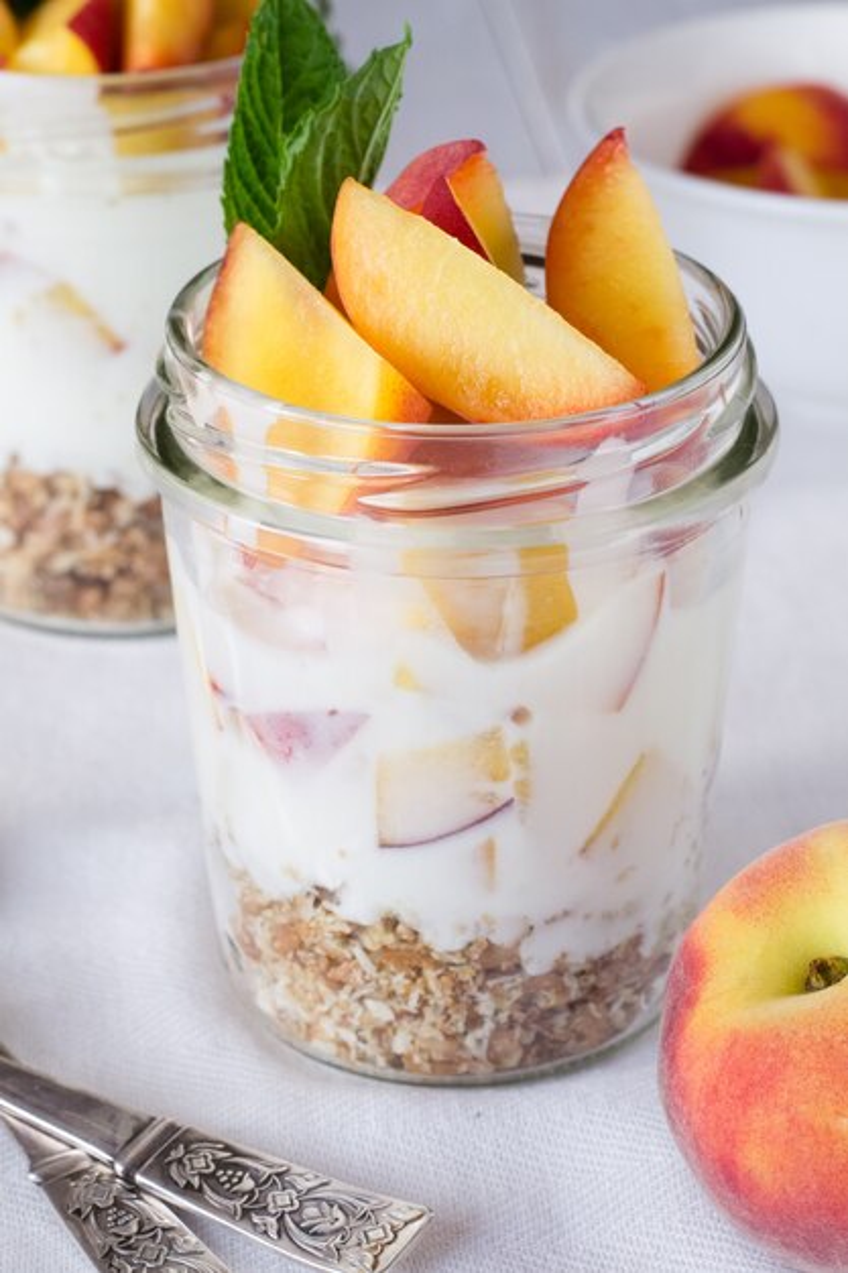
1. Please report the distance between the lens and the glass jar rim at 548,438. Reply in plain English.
Seen from the camera, the glass jar rim at 548,438 lies at a depth of 388 millimetres.
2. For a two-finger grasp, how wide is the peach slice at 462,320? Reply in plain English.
The peach slice at 462,320 is approximately 19 millimetres in width.
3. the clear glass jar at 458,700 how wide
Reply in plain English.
A gripper closing on the clear glass jar at 458,700 needs an opening of about 75 millimetres.
